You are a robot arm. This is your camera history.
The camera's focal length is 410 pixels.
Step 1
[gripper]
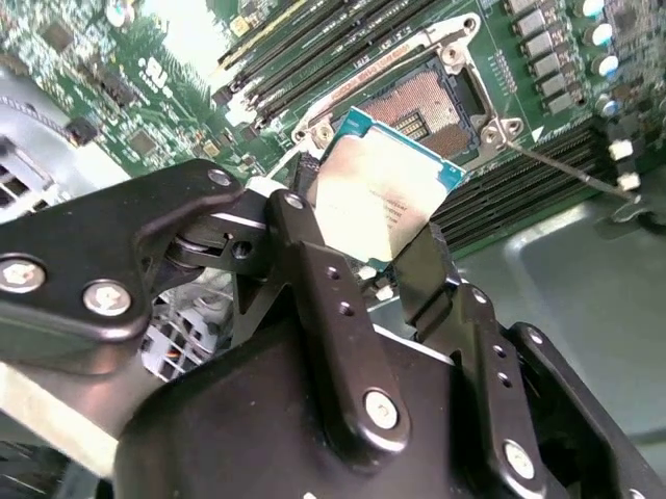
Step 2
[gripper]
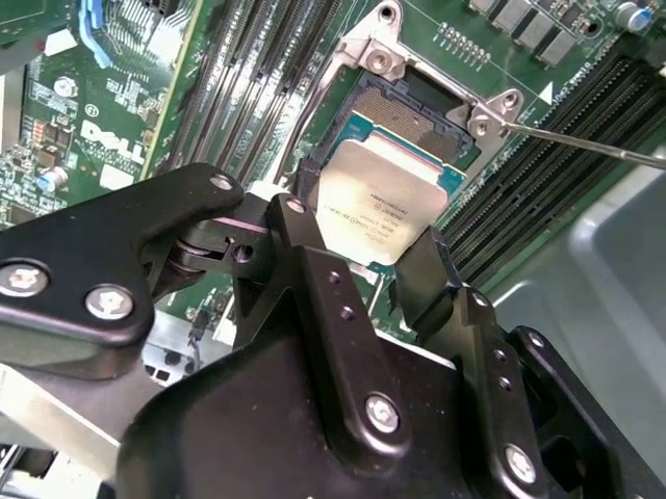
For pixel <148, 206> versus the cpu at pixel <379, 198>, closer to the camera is pixel <148, 206>.
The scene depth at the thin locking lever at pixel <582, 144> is 12.1 cm.
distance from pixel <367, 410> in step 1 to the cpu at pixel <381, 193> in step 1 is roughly 9.2 cm
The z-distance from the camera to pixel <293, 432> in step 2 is 6.0 cm.
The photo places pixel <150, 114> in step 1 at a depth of 21.2 cm.
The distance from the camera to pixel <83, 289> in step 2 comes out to 6.2 cm.
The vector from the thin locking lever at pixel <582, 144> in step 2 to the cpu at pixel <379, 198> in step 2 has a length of 6.4 cm.
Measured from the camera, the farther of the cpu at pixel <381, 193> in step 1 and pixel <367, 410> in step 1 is the cpu at pixel <381, 193> in step 1.
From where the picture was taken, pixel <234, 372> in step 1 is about 6.4 cm away.
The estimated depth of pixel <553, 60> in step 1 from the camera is 18.3 cm.
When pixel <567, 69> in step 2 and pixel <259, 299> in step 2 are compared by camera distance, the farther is pixel <567, 69> in step 2.
